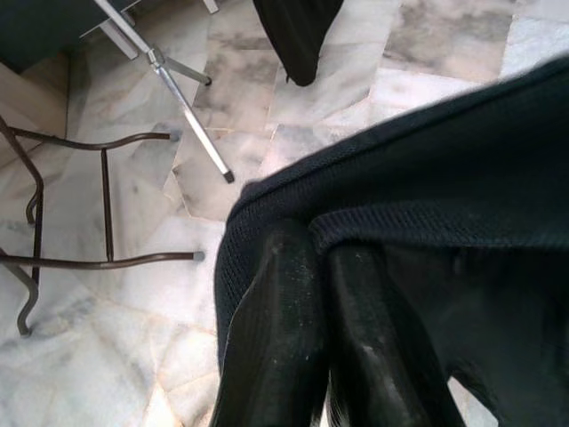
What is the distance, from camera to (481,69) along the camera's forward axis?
2.868 feet

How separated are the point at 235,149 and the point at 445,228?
3.270 ft

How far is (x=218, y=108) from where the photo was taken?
1140 millimetres

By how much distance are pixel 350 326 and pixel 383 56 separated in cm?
106.7

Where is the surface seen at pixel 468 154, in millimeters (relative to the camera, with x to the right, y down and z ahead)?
(47, -15, 92)

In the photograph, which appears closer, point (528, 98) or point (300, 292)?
point (300, 292)

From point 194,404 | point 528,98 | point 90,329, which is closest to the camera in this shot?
point 528,98

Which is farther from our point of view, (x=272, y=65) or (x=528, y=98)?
(x=272, y=65)

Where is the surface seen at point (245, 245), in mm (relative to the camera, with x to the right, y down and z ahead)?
(-11, 9, 99)

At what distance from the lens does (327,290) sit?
0.070 m

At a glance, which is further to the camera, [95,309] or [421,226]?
[95,309]

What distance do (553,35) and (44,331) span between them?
154.3 centimetres

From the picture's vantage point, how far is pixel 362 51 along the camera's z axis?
1026 millimetres

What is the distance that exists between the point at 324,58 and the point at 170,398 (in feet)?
3.263

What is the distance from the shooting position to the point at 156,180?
1.101 meters

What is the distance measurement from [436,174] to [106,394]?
1030 mm

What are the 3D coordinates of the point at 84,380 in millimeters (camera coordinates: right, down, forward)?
(-521, 427, 916)

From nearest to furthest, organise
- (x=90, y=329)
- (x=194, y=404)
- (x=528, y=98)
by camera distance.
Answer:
(x=528, y=98), (x=194, y=404), (x=90, y=329)

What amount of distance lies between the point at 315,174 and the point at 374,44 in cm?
106.5

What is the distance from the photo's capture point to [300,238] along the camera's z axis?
0.077 meters

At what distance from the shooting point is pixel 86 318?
987 millimetres

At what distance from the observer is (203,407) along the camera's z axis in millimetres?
792

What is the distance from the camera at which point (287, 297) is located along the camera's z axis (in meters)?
0.062
